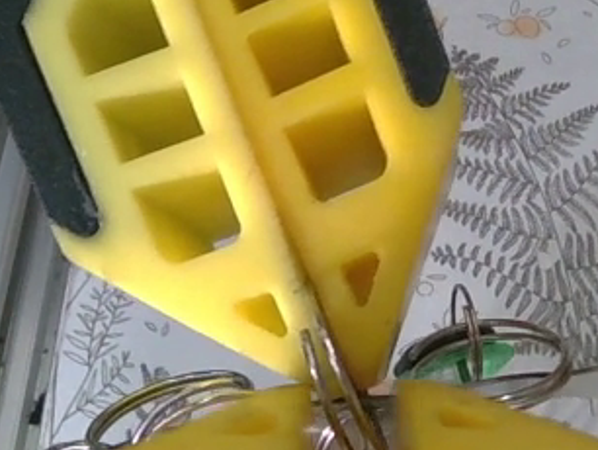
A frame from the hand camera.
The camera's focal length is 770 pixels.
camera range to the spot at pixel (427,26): 3.5 inches
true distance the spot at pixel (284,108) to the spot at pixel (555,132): 9.8 inches
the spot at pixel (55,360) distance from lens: 11.4 inches
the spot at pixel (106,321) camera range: 11.6 inches
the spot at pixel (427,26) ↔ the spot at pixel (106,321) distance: 9.1 inches
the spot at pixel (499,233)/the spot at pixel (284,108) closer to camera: the spot at pixel (284,108)
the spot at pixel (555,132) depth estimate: 12.3 inches
